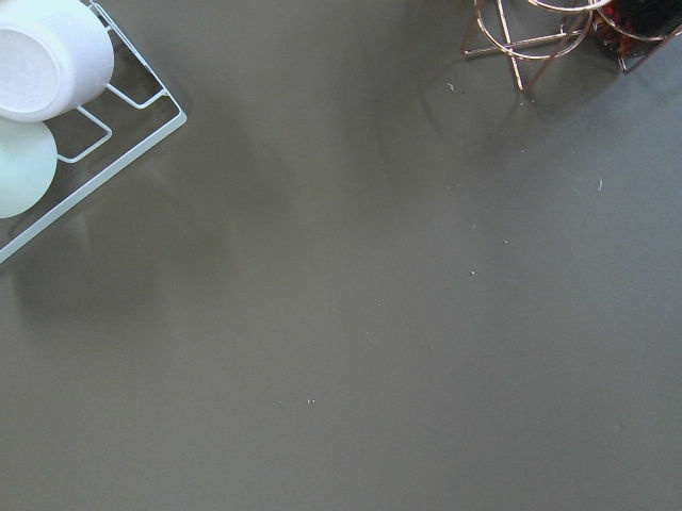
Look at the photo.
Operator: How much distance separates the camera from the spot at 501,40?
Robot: 427 mm
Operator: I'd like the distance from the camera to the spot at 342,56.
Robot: 430 mm
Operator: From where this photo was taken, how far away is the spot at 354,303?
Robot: 404 mm
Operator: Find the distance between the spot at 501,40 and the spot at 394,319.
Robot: 257 mm
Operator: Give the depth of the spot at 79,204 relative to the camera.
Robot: 422 mm
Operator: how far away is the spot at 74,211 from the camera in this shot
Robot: 421 mm
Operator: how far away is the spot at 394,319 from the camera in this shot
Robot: 401 mm
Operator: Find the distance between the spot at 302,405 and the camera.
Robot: 395 mm
